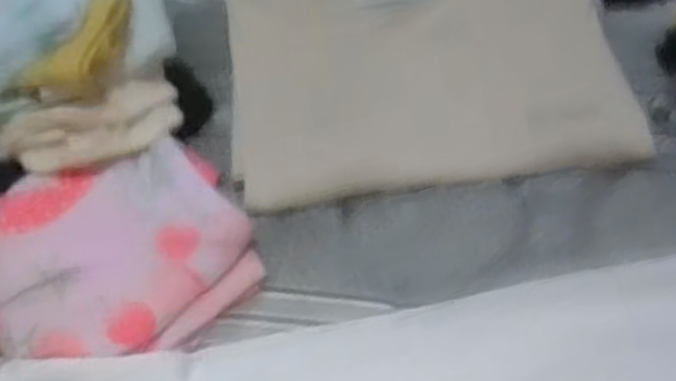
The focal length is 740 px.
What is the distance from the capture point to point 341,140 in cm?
55.4

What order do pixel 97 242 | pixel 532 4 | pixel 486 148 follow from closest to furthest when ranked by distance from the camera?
pixel 97 242 < pixel 486 148 < pixel 532 4

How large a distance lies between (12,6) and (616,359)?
1.584 ft

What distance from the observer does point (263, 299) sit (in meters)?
0.48

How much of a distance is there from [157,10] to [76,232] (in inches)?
7.07

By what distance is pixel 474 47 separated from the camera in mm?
583

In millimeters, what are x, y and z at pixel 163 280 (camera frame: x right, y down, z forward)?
(-108, 56, 476)

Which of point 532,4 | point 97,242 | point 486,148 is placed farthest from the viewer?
point 532,4

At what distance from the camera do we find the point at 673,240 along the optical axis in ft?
1.62

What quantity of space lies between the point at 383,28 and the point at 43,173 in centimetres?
28.3

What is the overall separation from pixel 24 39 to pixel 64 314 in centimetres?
19.7

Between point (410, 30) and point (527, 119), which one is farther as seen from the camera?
point (410, 30)

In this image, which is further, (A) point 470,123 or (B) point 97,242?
(A) point 470,123

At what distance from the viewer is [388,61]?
0.59 metres

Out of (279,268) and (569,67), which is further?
(569,67)

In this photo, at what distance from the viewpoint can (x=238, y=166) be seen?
0.54 metres

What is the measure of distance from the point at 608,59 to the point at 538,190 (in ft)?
0.43

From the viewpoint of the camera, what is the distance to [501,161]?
526mm

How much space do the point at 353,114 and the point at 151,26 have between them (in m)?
0.16

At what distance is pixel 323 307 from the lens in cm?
48.0

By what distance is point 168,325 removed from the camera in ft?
1.53

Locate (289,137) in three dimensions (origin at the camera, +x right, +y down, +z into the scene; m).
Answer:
(-0.036, -0.040, 0.555)

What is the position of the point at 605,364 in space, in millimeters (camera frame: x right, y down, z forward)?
(168, 109, 456)
